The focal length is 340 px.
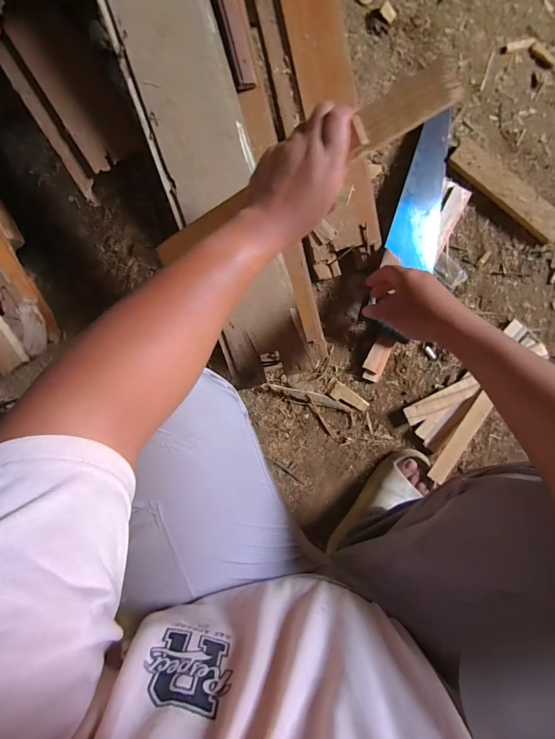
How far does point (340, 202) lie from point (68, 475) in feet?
1.844

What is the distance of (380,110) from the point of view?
310mm

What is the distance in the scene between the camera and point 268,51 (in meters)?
0.519

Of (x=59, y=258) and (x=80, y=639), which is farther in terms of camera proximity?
(x=59, y=258)

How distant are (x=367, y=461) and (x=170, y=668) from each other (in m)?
0.550

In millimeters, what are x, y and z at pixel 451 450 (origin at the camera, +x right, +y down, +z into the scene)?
(343, 154, 655)

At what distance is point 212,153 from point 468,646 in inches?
25.09

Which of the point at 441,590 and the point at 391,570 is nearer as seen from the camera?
the point at 441,590

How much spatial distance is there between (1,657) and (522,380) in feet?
1.287

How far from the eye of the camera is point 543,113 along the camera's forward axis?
1.926ft

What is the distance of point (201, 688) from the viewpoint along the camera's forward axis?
223 millimetres

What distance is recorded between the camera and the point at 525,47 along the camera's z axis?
0.574 meters

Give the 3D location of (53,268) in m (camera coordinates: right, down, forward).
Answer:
(-0.457, -0.213, 0.705)

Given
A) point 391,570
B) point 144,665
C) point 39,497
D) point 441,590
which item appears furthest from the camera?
point 391,570

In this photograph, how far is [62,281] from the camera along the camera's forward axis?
706 millimetres

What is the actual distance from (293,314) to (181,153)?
27.2cm

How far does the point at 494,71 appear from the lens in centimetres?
58.5

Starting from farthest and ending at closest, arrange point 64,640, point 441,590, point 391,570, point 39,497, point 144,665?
point 391,570, point 441,590, point 144,665, point 39,497, point 64,640

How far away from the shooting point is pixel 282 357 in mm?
555

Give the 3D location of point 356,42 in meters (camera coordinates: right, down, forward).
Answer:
(0.153, -0.628, 0.604)

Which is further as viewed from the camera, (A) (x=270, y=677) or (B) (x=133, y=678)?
(A) (x=270, y=677)

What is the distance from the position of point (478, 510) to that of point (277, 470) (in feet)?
1.448

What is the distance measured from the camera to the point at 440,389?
66.3cm
